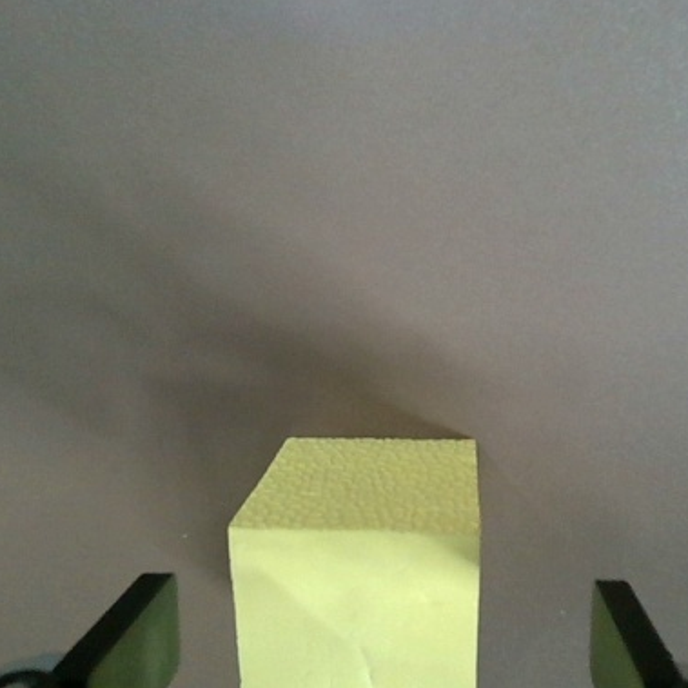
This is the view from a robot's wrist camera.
The arm brings its fingertips to the matte yellow foam-like cube by translating the gripper 0.3 inches left, 0.7 inches up and 0.0 inches forward.
